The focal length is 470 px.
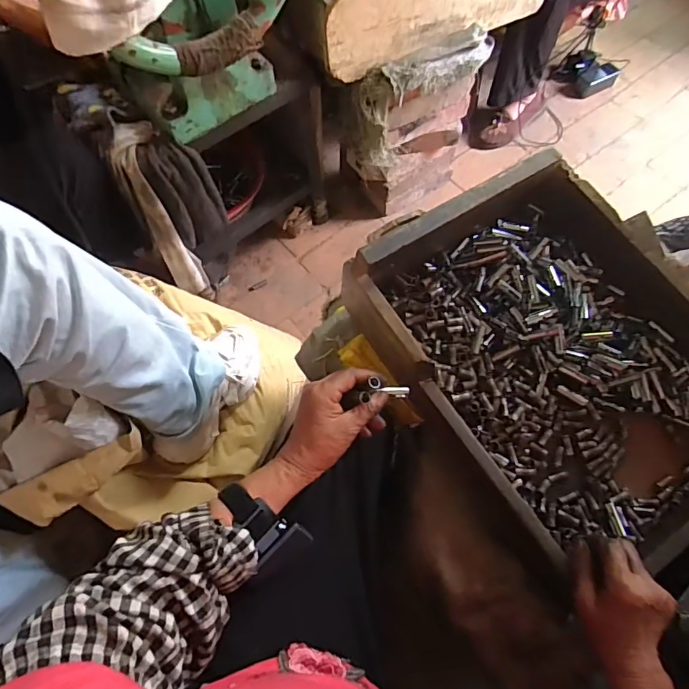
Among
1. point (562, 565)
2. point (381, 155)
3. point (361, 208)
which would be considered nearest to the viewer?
point (562, 565)

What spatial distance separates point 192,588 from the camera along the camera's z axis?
38.0 cm

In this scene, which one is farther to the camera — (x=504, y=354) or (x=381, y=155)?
(x=381, y=155)

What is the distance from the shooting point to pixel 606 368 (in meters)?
0.56

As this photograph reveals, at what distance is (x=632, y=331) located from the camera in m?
0.58

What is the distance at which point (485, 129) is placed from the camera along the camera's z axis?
1.30 m

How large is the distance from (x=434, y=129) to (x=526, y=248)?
0.56 meters

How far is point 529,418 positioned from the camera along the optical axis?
0.56 metres

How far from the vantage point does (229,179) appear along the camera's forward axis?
1.16m

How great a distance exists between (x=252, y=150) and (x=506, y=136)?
688 mm

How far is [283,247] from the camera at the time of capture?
1.19 metres

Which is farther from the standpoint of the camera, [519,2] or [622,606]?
[519,2]

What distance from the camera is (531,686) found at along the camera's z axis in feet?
1.57

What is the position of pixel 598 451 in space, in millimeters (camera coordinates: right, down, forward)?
(305, 129, 552)

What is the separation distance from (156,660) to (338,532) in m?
0.20

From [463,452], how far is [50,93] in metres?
0.95

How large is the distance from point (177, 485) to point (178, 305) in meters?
0.31

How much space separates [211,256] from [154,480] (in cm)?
53.8

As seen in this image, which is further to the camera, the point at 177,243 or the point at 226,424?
the point at 177,243

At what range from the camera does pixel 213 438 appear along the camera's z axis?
763mm

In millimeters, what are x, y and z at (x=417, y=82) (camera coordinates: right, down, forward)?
(141, -501, 917)

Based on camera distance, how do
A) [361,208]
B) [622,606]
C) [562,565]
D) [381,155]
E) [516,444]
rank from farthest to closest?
[361,208], [381,155], [516,444], [562,565], [622,606]

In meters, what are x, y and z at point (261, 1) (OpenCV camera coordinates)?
(-0.115, -0.474, 0.672)
